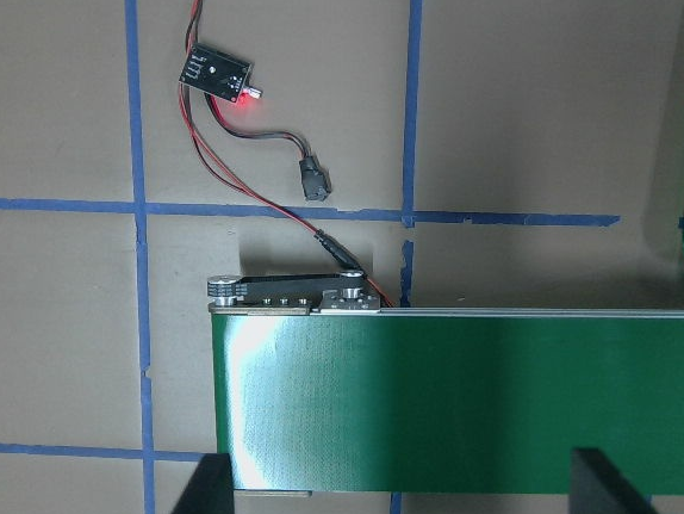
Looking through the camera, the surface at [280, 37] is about 46.8 cm away.
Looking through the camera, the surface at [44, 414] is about 53.6 cm away.
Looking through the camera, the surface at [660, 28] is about 45.1 cm away.
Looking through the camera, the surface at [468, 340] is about 42.6 cm away.
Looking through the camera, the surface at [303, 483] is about 44.9 cm away.
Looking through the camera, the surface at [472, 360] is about 42.8 cm away.
